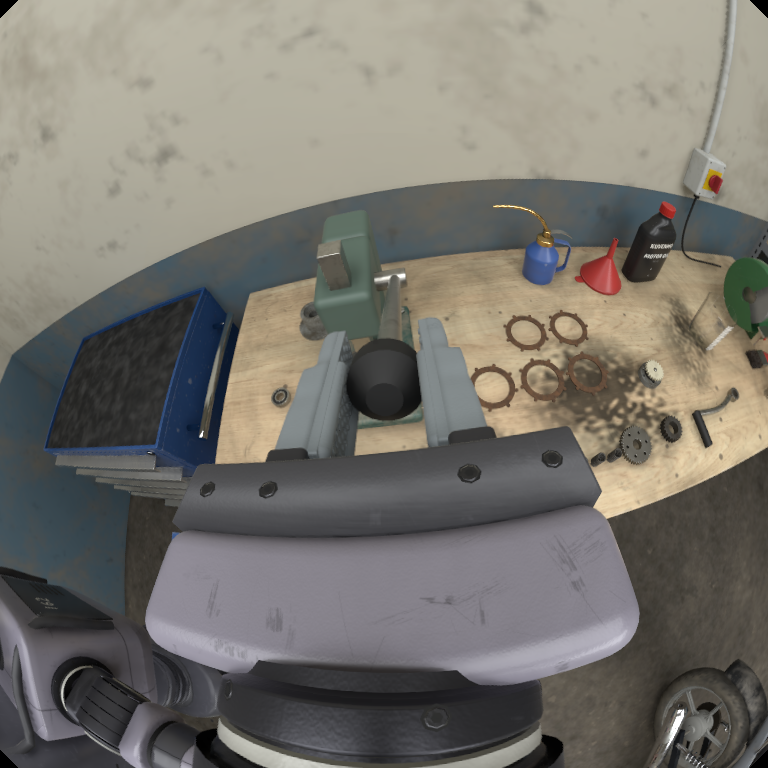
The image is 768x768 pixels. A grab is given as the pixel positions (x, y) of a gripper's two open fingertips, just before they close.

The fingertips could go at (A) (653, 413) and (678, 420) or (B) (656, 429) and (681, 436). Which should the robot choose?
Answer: B

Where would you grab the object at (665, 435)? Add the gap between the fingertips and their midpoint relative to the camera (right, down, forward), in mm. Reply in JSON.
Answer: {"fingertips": [[660, 414], [677, 447]], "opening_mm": 75, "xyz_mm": [544, 89, 433]}

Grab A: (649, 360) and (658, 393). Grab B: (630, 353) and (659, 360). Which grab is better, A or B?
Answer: A

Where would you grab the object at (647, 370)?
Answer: [[637, 362], [660, 389]]

